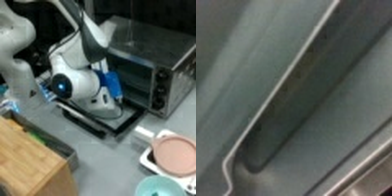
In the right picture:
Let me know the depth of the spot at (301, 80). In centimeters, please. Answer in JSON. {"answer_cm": 16.3}
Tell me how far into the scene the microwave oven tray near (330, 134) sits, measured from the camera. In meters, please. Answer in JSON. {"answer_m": 0.136}
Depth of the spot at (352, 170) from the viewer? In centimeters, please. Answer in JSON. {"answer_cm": 12.1}
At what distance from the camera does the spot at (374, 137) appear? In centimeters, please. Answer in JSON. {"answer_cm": 11.6}
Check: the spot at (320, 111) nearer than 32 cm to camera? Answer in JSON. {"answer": true}
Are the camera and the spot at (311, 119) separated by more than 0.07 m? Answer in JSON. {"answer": true}
